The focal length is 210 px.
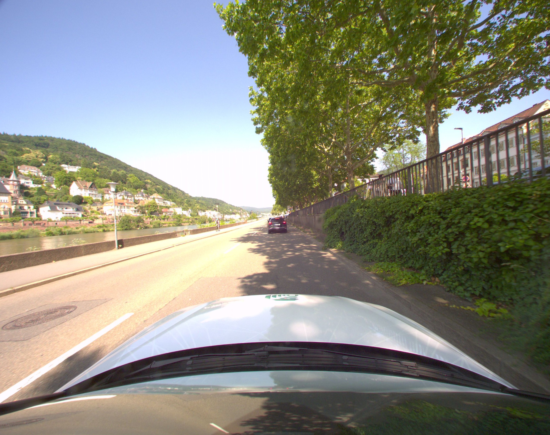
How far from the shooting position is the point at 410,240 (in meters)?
4.27

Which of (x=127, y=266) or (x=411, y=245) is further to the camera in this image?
(x=127, y=266)

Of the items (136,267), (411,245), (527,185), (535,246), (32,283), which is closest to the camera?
(535,246)

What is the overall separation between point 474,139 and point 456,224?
5.30 ft

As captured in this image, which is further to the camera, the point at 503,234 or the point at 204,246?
the point at 204,246

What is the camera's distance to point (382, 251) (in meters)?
5.95

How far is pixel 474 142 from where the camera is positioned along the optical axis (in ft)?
11.6

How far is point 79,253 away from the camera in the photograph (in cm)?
1020

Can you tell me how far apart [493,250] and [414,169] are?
282cm

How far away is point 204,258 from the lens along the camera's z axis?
27.0 feet

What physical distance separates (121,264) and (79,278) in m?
2.25

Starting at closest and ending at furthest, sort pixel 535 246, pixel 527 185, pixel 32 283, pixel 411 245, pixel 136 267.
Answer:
pixel 535 246 < pixel 527 185 < pixel 411 245 < pixel 32 283 < pixel 136 267

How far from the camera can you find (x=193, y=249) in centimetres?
1127

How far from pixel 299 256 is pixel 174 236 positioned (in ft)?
51.9

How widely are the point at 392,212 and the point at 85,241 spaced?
15393mm

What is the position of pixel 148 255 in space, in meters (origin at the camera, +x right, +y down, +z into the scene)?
(-6.71, 1.98, 10.62)

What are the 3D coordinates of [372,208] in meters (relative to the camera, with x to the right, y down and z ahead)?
(2.84, -0.24, 6.28)

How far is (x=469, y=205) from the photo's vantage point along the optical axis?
10.1ft

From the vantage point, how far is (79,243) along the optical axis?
37.4 ft

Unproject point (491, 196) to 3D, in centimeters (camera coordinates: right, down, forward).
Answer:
(287, -27, 277)

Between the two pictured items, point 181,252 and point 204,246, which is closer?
point 181,252

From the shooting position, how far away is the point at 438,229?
3.57m

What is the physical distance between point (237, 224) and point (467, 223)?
47892mm
